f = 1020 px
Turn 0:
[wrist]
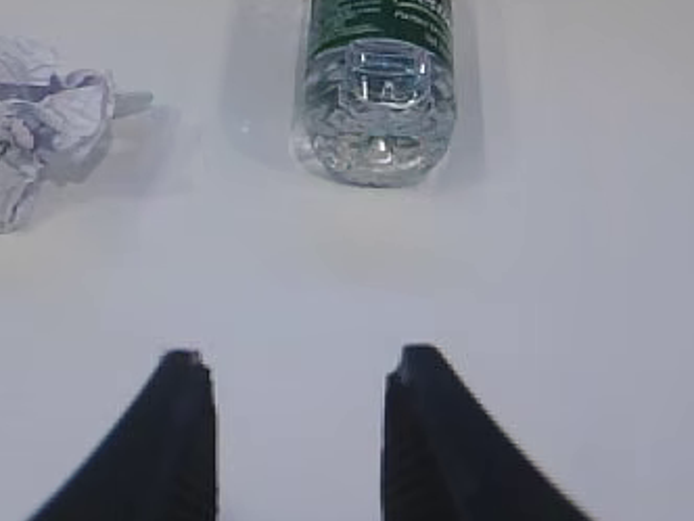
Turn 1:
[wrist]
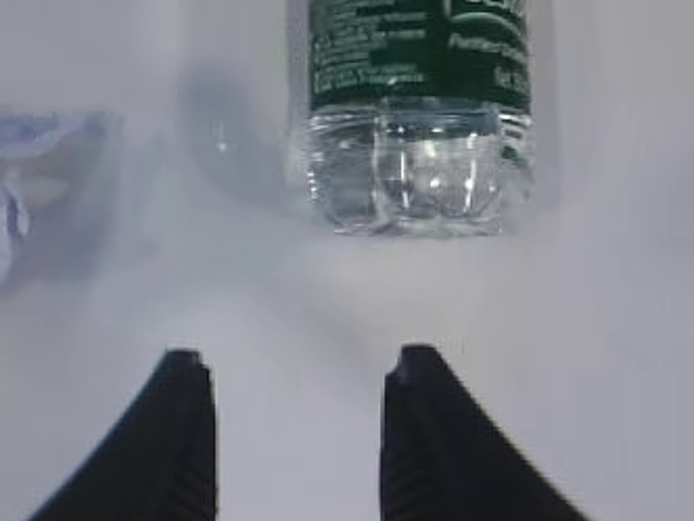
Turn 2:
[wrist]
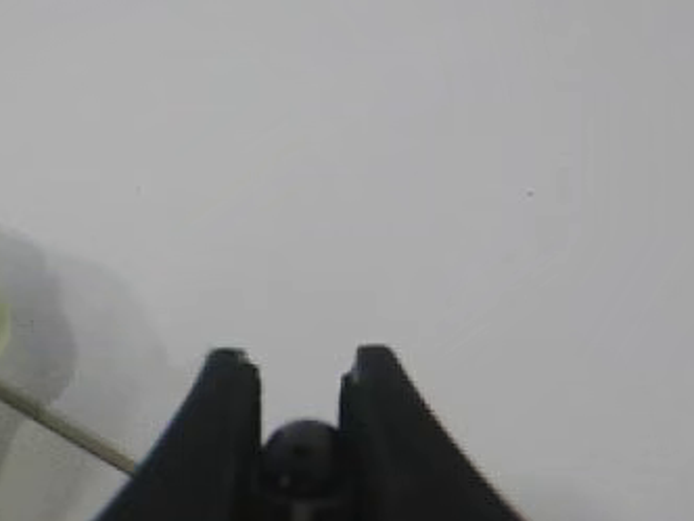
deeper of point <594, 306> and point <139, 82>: point <139, 82>
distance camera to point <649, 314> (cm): 37.9
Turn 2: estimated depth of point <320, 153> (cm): 46.8
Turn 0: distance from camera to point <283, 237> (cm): 40.2
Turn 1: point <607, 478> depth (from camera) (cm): 30.8
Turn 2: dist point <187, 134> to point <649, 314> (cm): 22.8
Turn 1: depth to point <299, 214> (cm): 30.3
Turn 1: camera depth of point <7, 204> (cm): 25.1
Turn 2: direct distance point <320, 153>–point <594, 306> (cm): 14.8
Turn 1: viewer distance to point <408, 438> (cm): 10.1
